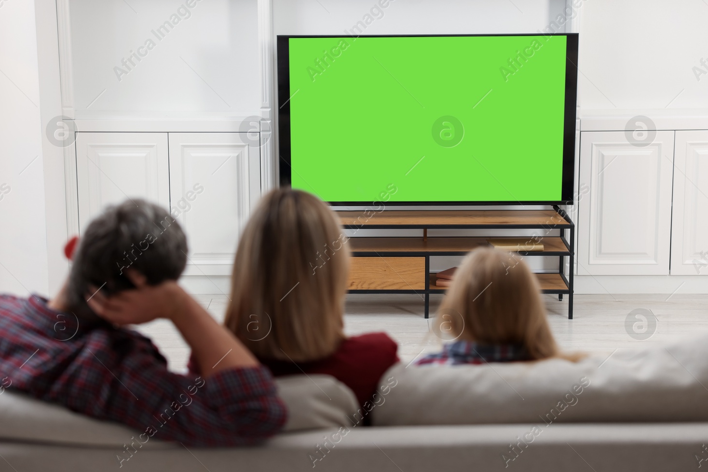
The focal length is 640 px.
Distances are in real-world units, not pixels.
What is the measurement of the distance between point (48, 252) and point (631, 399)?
123 inches

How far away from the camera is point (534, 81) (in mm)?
3441

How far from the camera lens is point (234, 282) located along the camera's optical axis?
3.15ft

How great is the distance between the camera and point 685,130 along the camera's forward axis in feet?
11.8

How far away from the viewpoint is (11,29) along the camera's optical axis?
314 centimetres

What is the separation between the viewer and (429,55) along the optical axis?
136 inches

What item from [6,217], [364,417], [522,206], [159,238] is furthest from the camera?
[522,206]

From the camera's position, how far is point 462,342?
42.6 inches

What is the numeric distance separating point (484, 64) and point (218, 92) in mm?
1536

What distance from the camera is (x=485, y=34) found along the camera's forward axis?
342cm

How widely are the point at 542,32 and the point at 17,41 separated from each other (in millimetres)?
2796

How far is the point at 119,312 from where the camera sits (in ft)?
2.72

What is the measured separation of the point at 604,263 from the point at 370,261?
4.63ft

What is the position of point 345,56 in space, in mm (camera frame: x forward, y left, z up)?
(3445, 45, 968)

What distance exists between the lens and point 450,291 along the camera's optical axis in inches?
43.7

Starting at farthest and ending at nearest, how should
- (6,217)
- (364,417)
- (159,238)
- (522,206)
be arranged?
(522,206) > (6,217) > (364,417) > (159,238)

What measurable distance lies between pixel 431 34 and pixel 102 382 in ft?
10.5

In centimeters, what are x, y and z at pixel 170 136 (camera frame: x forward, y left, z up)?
(364, 104, 57)

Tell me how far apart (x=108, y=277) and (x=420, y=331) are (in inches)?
97.5

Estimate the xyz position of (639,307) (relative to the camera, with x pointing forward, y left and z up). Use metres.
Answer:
(3.53, -1.57, -0.39)

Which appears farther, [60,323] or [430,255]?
[430,255]

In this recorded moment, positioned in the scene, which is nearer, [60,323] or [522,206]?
[60,323]

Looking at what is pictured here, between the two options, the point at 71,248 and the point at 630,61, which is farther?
the point at 630,61
